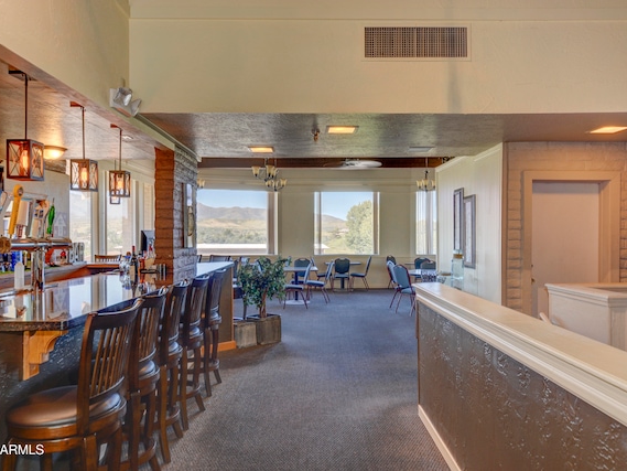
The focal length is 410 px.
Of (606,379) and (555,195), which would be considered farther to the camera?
(555,195)

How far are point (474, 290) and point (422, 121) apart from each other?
8.24 ft

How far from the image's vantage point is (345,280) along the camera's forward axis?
9726 millimetres

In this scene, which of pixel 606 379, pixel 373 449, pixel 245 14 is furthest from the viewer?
pixel 245 14

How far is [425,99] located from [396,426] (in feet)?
7.89

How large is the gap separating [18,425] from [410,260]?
29.7 ft

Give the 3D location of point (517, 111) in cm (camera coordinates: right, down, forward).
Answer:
(157, -95, 313)

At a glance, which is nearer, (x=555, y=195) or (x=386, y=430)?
(x=386, y=430)

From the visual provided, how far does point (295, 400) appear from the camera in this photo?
327cm

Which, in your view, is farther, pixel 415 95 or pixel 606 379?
pixel 415 95

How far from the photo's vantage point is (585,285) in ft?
11.1

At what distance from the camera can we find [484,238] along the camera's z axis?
472 centimetres

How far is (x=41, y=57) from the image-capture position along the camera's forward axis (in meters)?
2.13

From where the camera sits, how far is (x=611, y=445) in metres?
1.03

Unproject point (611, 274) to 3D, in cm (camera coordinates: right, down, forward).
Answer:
(322, 42, 437)

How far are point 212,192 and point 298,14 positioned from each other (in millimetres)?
7393

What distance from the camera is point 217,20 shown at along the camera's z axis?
3123mm

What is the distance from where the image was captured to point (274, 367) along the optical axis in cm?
408

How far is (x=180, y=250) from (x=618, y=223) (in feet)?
15.2

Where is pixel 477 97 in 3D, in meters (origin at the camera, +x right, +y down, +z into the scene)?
(1.27, -1.06, 3.13)

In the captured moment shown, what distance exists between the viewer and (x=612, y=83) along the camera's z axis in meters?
3.08

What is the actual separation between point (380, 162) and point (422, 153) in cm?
273

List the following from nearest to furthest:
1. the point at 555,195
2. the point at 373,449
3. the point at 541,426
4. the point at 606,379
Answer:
1. the point at 606,379
2. the point at 541,426
3. the point at 373,449
4. the point at 555,195
